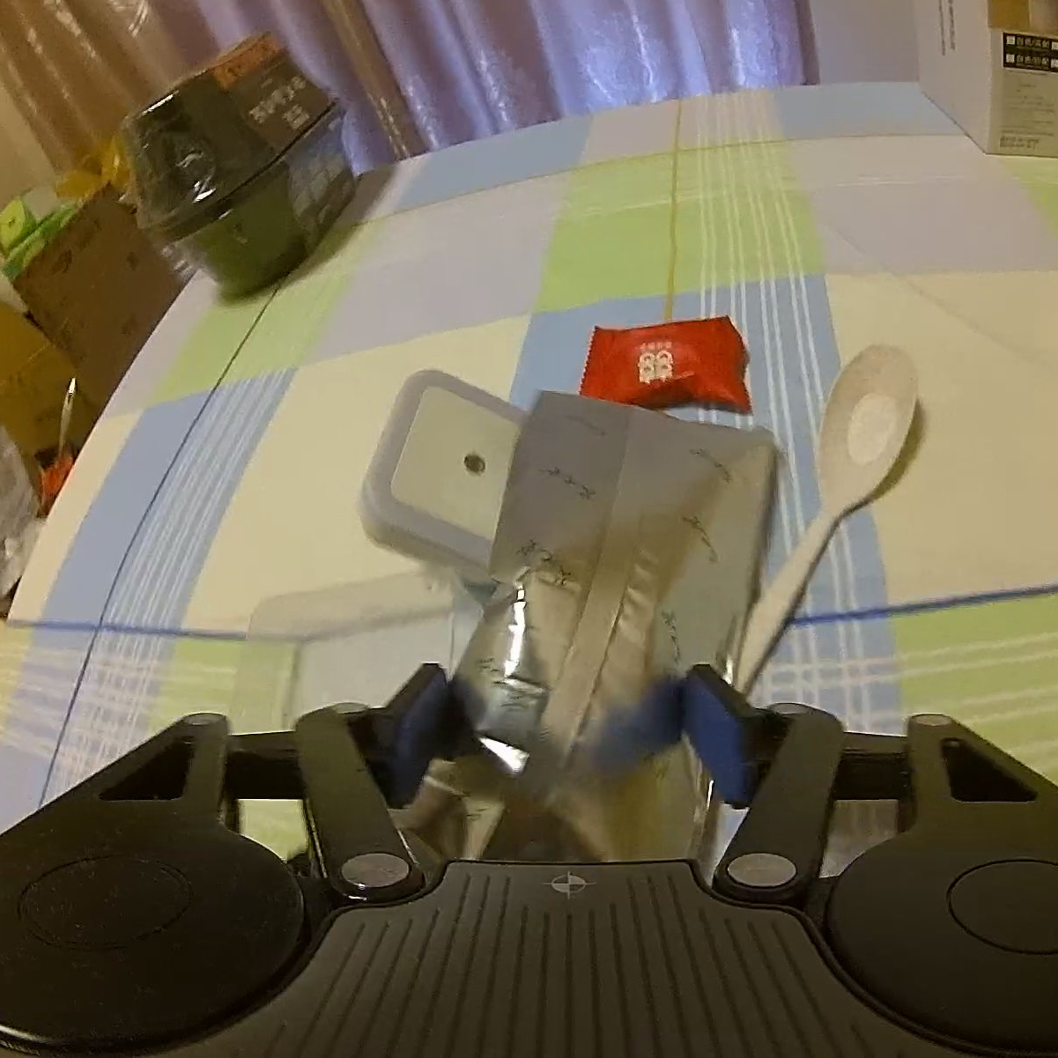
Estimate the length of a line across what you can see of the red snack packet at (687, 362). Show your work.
Real span ≈ 6.7 cm
Endpoints: (587, 356), (746, 366)
Span in pixels = √((746 − 587)² + (366 − 356)²) = 159 px
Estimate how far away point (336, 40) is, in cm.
100.6
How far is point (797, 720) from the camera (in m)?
0.09
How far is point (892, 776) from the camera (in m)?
0.08
